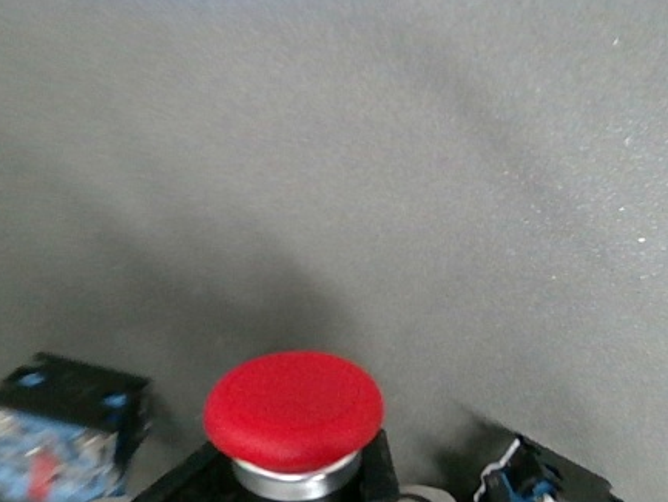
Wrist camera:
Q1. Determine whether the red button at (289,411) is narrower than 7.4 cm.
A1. Yes

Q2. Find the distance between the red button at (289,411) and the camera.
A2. 12.6 cm

